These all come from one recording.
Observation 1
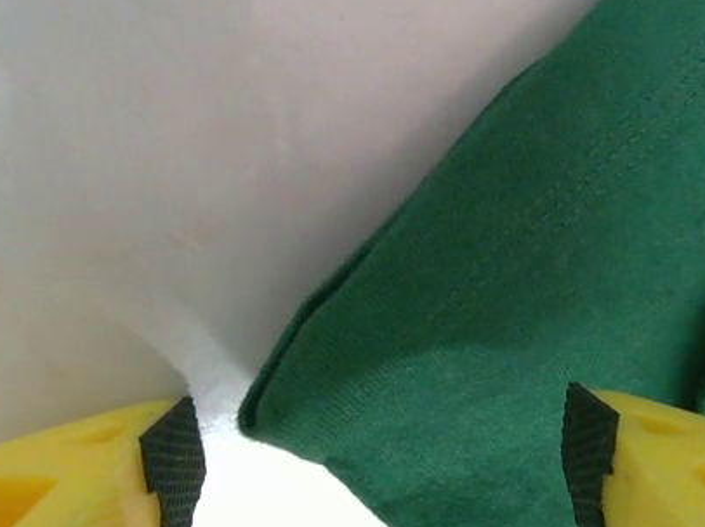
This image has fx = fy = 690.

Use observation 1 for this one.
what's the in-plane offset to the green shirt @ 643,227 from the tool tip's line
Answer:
Right 4.1 cm / up 1.8 cm.
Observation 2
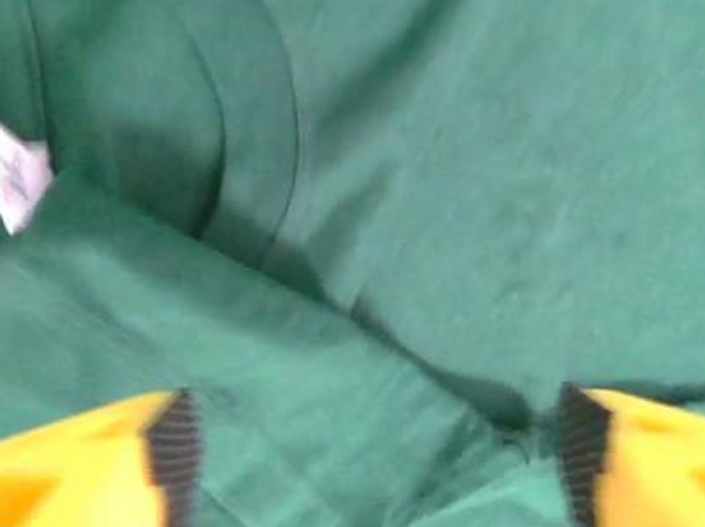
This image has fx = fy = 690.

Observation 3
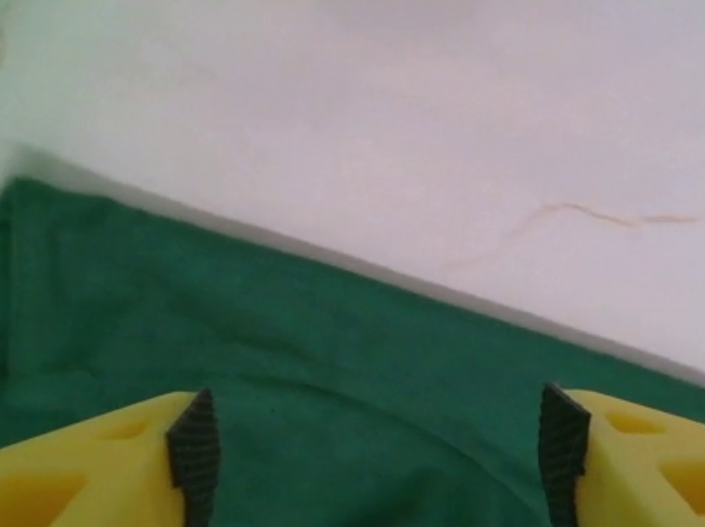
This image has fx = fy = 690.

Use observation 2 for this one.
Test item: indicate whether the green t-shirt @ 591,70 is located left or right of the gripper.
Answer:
Right.
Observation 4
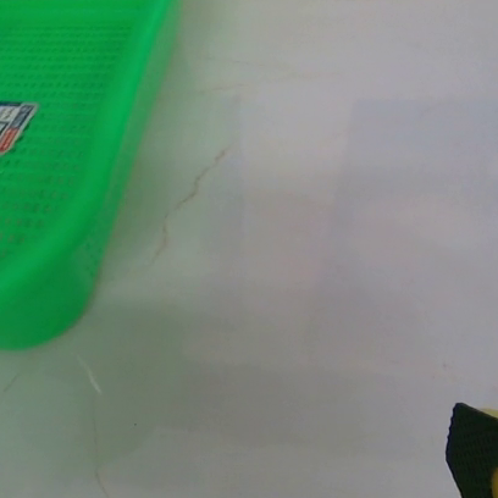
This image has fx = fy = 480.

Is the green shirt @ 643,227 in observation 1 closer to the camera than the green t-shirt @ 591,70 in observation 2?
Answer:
Yes.
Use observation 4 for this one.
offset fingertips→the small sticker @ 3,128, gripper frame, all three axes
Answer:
Left 14.1 cm / up 0.9 cm / forward 26.7 cm.
